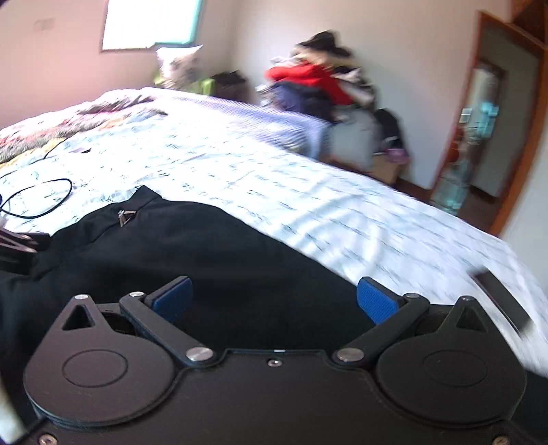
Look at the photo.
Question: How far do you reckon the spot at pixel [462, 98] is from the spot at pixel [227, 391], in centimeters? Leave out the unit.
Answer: 263.7

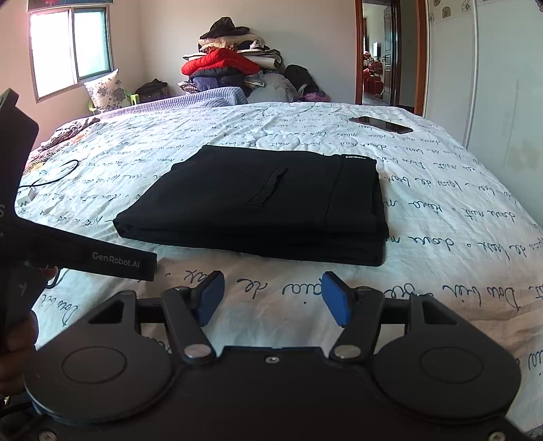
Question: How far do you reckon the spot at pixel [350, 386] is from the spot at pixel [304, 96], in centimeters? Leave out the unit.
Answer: 251.2

